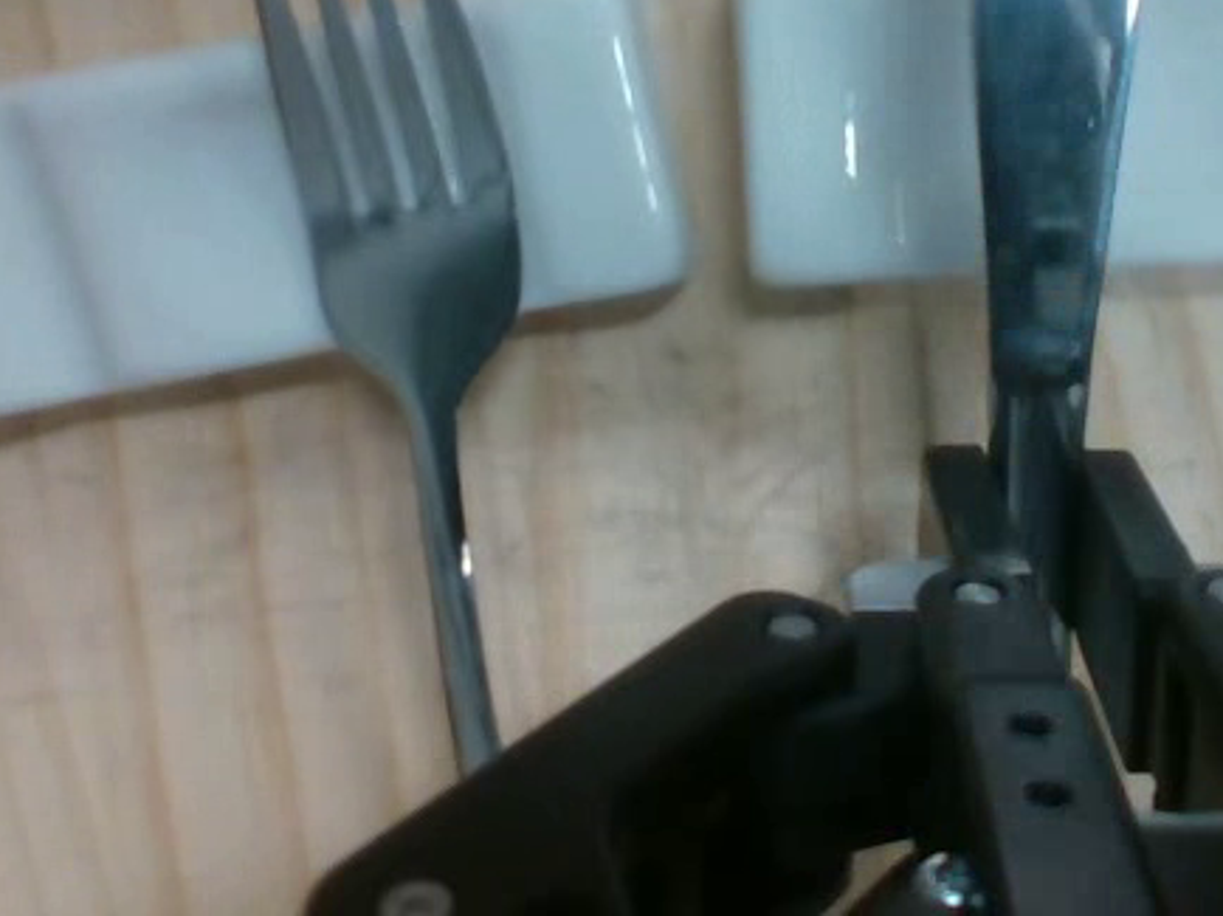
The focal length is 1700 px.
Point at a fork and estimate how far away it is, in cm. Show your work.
Pixel: (407, 218)
Opposite edges: (333, 331), (517, 289)
Size in the image = √((517 - 333)² + (331 - 289)²) = 189 px
Actual size ≈ 2.5 cm
Distance from the camera = focal length · actual size / size in the image = 1700 · 2.5 / 189 = 22.5 cm
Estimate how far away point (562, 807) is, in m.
0.109
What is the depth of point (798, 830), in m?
0.132
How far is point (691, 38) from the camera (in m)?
0.242
